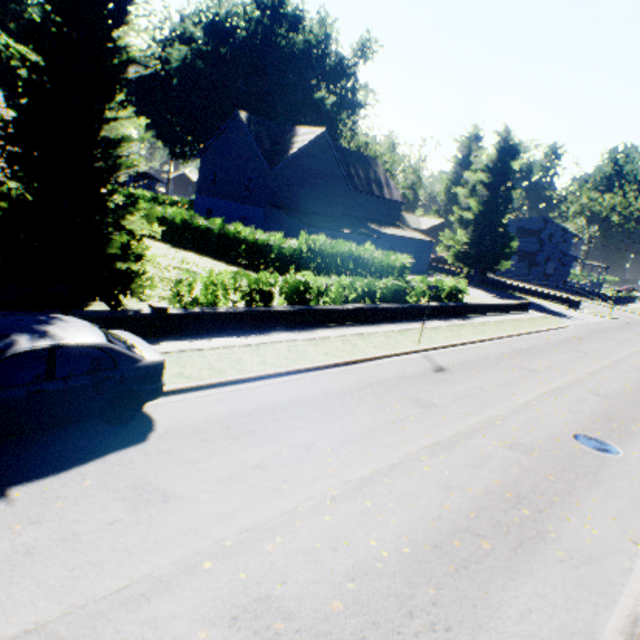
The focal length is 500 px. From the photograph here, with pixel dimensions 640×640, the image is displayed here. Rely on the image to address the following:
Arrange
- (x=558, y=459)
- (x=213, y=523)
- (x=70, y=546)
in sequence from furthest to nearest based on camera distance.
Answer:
(x=558, y=459), (x=213, y=523), (x=70, y=546)

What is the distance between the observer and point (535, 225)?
78.0 metres

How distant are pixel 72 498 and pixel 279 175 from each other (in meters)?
37.9

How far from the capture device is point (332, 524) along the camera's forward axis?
24.1ft

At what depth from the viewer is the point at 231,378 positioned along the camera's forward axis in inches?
471

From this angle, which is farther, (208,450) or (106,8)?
(106,8)

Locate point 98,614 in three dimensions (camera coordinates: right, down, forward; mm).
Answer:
(-2269, 3020, 5159)

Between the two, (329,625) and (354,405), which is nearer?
(329,625)

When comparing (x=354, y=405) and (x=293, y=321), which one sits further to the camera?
(x=293, y=321)

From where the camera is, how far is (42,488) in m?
6.91

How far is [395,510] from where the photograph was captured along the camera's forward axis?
8018 mm

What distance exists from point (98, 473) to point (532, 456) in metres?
8.93

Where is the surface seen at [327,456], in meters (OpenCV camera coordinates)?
(0.16, 2.56, 9.34)

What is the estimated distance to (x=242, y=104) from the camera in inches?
2029

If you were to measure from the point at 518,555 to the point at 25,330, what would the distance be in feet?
27.7

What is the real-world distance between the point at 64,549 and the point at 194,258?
86.1 feet

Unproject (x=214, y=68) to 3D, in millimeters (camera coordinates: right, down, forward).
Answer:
(-11247, -26947, 53062)

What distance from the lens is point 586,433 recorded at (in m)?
13.4

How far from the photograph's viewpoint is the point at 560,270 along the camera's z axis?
6849 cm

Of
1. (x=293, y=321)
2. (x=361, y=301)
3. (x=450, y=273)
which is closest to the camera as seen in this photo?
(x=293, y=321)

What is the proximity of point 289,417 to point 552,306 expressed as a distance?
135ft

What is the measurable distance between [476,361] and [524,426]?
19.9ft

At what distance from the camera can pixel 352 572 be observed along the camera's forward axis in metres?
6.45
